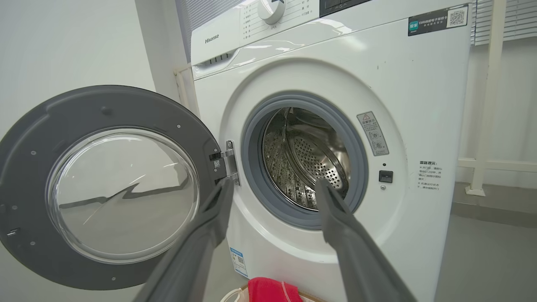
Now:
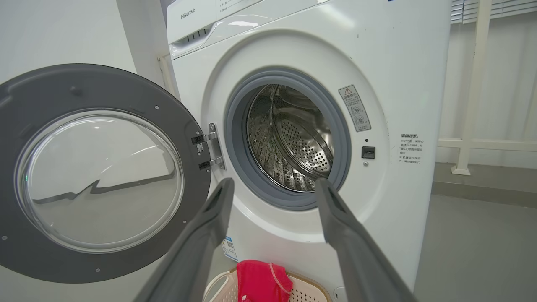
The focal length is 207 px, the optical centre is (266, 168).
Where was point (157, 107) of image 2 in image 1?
[178, 126]
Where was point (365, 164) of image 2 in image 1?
[382, 188]
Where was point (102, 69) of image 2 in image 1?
[131, 90]
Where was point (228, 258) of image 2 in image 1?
[238, 273]
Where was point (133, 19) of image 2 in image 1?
[153, 37]
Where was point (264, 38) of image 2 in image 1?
[285, 65]
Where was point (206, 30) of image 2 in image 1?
[229, 54]
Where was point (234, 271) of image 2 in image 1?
[245, 288]
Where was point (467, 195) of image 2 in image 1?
[482, 216]
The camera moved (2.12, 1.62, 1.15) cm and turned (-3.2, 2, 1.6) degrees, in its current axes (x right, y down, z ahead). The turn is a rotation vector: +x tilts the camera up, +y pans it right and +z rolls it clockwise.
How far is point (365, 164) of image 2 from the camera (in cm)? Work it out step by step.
Match in image 1: (382, 188)
Lens distortion: small
Without the rotation = (382, 188) rotated by (3.2, -2, -1.6) degrees = (373, 173)
Parallax in y = 173 − 164 = 9 px, too small to triangulate
Estimated depth ≈ 36.8 cm
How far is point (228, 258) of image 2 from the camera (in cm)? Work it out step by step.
Match in image 1: (238, 273)
Lens distortion: small
Without the rotation = (238, 273) rotated by (3.2, -2, -1.6) degrees = (234, 260)
Parallax in x = 234 − 228 = 6 px, too small to triangulate
Estimated depth ≈ 79.5 cm
